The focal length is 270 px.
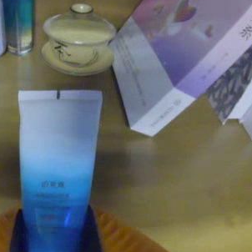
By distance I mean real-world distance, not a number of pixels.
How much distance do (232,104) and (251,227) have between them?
152 mm

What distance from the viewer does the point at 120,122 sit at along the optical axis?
0.880ft

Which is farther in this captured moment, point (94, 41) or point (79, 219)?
point (94, 41)

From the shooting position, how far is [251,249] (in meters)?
0.195

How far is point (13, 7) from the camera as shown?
257 mm

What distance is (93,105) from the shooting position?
110mm

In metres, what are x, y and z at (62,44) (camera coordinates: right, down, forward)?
(-0.065, -0.098, 0.265)

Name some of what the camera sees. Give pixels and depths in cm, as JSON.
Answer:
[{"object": "tube", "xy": [58, 168], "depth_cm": 11.1}, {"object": "cup", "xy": [77, 39], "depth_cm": 26.1}]

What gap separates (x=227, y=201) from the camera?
0.227m

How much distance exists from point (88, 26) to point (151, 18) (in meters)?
0.072

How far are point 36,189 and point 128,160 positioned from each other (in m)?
0.133

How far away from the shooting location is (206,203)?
8.70 inches

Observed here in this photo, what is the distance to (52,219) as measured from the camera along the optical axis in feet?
0.377

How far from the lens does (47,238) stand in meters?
0.115

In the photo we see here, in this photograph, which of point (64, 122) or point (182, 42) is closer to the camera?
point (64, 122)

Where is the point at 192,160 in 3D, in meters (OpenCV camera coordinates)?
(0.065, 0.038, 0.253)

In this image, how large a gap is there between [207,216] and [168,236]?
4.2 cm

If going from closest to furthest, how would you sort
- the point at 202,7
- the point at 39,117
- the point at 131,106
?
the point at 39,117 → the point at 202,7 → the point at 131,106
